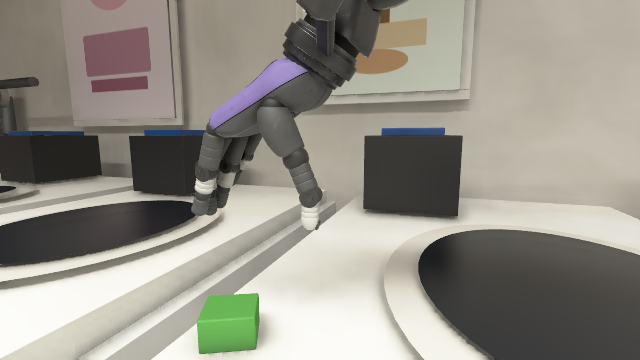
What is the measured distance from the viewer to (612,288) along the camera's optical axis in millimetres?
398

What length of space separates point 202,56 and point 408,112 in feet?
3.34

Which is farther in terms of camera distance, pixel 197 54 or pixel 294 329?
pixel 197 54

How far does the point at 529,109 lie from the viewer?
3.659ft

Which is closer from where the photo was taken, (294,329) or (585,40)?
(294,329)

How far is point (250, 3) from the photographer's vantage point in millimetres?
1419

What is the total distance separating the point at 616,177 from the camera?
1058 millimetres

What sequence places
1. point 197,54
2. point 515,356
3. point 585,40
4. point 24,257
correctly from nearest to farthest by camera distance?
point 515,356 < point 24,257 < point 585,40 < point 197,54

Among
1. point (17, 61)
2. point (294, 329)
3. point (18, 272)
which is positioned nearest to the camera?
point (294, 329)

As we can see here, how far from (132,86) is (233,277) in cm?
145.6

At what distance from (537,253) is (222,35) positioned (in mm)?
1496

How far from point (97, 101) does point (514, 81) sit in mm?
2000

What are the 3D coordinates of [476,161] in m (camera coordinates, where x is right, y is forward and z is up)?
(0.589, 1.195, 0.070)

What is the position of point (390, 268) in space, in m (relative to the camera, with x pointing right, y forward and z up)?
(0.105, 0.475, -0.132)

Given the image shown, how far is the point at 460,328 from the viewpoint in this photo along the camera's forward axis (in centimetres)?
31.7

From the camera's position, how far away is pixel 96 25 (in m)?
1.66

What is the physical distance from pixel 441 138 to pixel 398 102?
0.52 metres

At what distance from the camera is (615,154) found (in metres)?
1.05

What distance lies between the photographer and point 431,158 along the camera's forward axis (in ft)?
2.61

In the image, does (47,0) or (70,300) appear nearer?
(70,300)

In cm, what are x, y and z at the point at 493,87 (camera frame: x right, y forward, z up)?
(62.5, 114.3, 33.3)

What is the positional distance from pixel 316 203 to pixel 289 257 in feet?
1.05

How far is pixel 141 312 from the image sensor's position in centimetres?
46.0
